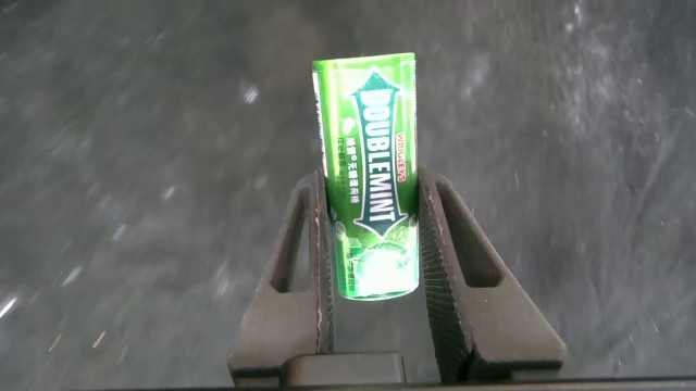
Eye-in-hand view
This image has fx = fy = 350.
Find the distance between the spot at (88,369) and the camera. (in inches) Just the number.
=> 5.3
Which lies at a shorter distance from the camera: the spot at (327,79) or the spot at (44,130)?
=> spot at (327,79)
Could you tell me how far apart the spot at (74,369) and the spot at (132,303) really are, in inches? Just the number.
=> 1.2
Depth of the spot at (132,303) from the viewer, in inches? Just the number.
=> 5.5
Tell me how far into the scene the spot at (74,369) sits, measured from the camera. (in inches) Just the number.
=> 5.2
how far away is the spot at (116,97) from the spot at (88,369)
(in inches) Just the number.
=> 4.2
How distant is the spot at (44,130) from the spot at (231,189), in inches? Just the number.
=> 2.6
